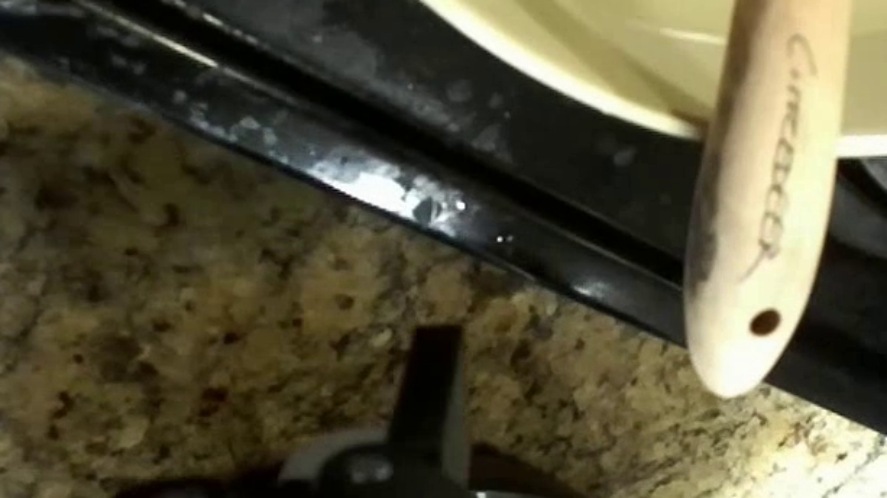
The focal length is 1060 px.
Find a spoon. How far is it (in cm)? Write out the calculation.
Position in the image: (787, 57)
Edges: (725, 57), (843, 75)
Apparent size = sqrt((843 - 725)**2 + (75 - 57)**2) = 119 px
Physical size ~ 1.9 cm
Distance = focal length * physical size / apparent size = 1060 * 1.9 / 119 = 16.9 cm
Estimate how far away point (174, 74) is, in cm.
20.9
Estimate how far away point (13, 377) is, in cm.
30.4
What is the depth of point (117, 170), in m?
0.281
